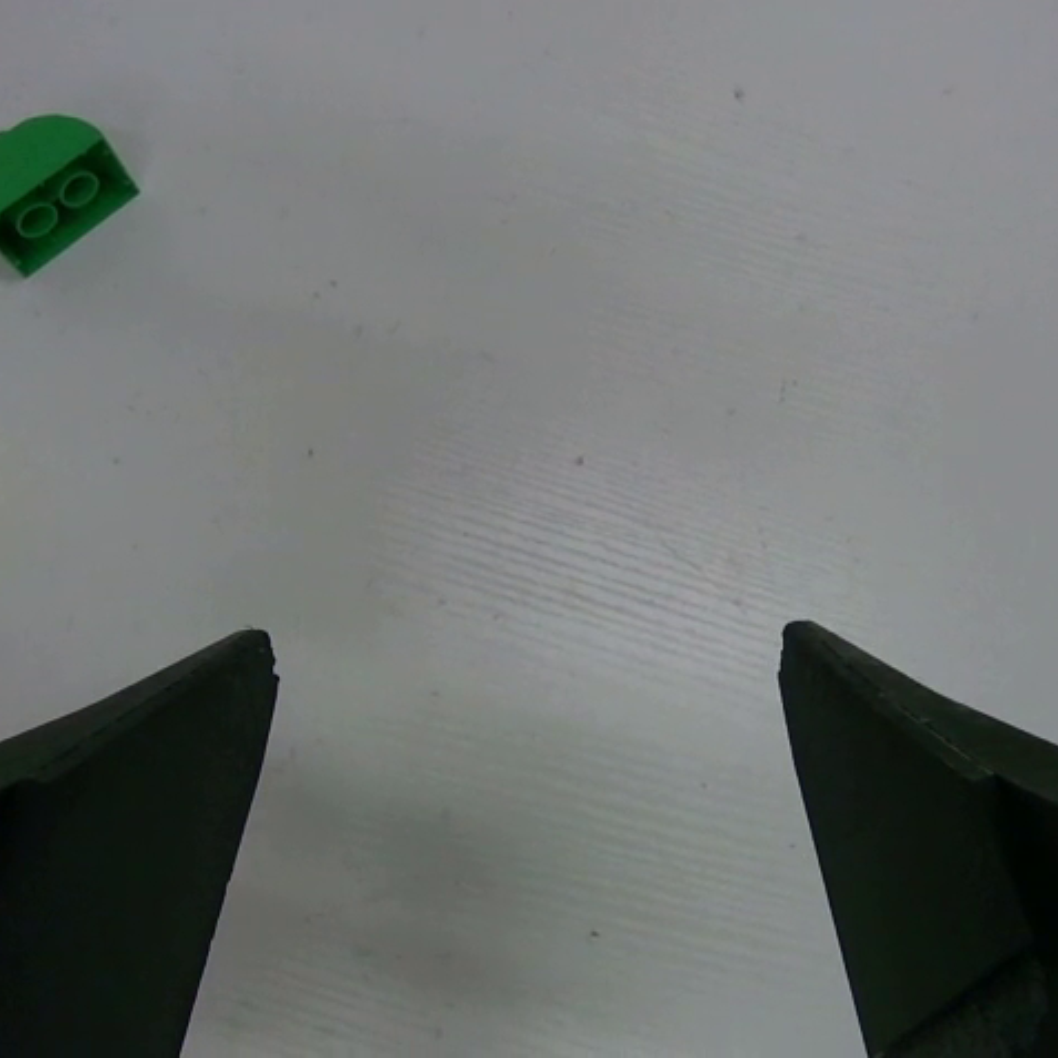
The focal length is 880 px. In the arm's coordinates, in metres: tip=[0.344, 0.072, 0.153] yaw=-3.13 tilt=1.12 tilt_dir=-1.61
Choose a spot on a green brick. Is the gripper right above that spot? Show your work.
Green brick: at (34, 194)
Spot straight below the gripper: (501, 692)
Error right in the picture ~ -0.143 m
Error up in the picture ~ 0.148 m
Picture right, in the arm's axes = (cos(yaw), sin(yaw)) = (cos(-3.13), sin(-3.13)) = (-1.000, -0.012)
Picture up, in the arm's axes = (-sin(yaw), cos(yaw)) = (0.012, -1.000)
Move = error right * picture right + error up * picture up = -0.143 * (-1.000, -0.012) + 0.148 * (0.012, -1.000) = (0.145, -0.146) m
Target = tip + move = (0.344, 0.072) + (0.145, -0.146) = (0.489, -0.074) m
Length of the move = sqrt(0.145**2 + (-0.146)**2) = 0.206 m
Lined up (within 0.02 m)? 0.206 >= 0.02, so no
